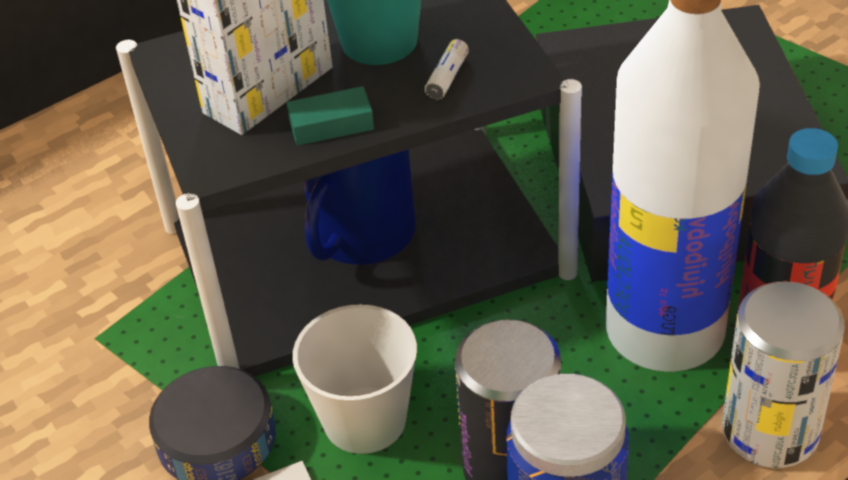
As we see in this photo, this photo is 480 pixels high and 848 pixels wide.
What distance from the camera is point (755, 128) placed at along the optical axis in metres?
1.093

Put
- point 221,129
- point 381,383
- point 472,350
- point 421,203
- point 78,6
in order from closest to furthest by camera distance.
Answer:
point 472,350 → point 221,129 → point 381,383 → point 421,203 → point 78,6

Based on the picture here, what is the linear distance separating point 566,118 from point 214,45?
24.7 cm

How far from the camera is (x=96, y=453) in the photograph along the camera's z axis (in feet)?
3.283

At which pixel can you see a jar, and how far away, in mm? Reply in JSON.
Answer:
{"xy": [567, 431], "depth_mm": 810}

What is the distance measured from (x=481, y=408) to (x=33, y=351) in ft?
1.270

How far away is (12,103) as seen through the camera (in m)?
1.340

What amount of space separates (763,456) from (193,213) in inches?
16.17

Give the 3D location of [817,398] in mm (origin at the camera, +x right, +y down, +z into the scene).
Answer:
(253, 102, 906)

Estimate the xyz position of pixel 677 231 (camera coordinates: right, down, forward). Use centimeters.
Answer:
(16.5, -0.6, 91.8)

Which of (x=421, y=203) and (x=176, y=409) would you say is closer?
(x=176, y=409)

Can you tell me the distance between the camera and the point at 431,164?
1173mm

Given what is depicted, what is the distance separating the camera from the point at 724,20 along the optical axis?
2.781ft

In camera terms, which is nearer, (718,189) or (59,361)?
(718,189)

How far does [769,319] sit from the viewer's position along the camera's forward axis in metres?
0.890

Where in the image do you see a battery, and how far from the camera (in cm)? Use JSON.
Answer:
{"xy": [446, 69], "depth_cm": 96.1}

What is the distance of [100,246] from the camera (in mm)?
1148

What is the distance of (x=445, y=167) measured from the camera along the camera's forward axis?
116.9 centimetres

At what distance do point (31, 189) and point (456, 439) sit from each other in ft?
1.489
